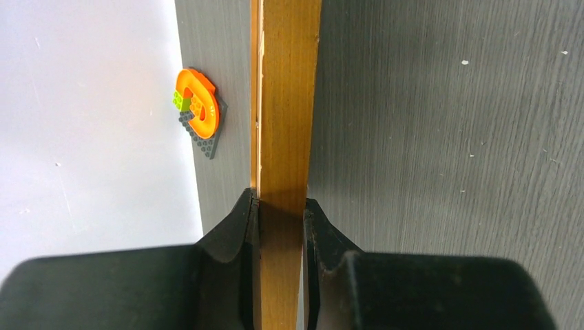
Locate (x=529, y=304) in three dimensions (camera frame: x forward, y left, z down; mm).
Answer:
(31, -25, 15)

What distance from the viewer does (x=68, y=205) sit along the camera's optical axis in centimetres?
53.4

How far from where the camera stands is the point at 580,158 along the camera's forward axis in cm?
21.3

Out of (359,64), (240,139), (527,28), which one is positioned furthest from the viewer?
(240,139)

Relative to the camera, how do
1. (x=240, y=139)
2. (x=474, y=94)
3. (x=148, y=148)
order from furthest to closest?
1. (x=148, y=148)
2. (x=240, y=139)
3. (x=474, y=94)

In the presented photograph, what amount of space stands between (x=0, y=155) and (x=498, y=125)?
0.659 meters

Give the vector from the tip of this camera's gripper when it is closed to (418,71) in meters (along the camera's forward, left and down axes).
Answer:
(0.128, -0.122, -0.107)

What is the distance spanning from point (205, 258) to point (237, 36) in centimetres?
46.3

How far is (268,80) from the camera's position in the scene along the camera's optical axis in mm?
103

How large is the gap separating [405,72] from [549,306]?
9.39 inches

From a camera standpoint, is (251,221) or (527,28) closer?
(251,221)

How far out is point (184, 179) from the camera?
67.8cm

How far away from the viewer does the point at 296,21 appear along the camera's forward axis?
0.099 metres

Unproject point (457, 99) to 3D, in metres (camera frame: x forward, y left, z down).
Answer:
(0.260, -0.146, -0.058)

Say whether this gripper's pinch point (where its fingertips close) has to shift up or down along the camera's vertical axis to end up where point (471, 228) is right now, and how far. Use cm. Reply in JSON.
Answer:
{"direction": "down", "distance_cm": 4.1}

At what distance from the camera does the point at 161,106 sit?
1.992ft

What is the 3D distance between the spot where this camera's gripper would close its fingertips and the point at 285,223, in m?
0.028

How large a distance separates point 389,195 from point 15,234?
1.956 ft

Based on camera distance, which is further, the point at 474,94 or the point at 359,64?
the point at 359,64

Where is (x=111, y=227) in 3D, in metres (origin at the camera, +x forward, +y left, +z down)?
(0.592, 0.363, 0.125)

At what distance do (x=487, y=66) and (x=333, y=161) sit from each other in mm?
190

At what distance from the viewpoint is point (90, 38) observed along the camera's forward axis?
1.647ft

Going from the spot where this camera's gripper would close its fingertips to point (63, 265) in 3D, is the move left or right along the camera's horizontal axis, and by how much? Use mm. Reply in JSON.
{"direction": "left", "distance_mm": 23}

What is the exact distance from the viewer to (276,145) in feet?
0.364

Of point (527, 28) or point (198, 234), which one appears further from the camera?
point (198, 234)

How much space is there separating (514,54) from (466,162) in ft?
0.306

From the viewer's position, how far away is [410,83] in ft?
0.938
